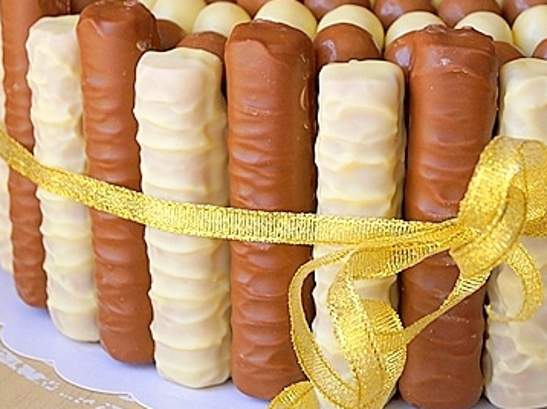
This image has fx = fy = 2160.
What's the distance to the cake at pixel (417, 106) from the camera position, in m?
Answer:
0.553 m, roughly.
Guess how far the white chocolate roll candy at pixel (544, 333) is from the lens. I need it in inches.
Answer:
I'd say 22.6 in.
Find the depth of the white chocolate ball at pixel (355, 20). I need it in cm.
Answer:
I'd say 59.7 cm.
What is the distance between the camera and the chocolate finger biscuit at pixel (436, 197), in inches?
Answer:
It's roughly 21.9 in from the lens.
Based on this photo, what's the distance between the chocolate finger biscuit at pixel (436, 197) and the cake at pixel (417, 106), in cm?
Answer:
Roughly 2.4 cm.
